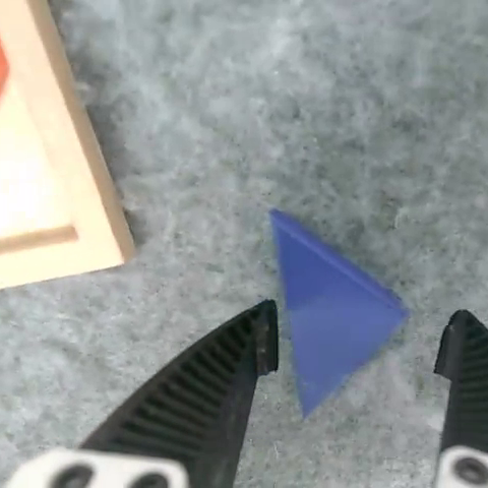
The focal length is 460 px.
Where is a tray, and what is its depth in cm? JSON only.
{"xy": [73, 142], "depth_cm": 11.9}
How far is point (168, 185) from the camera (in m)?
0.13
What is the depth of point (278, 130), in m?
0.12
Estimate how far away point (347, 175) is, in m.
0.13
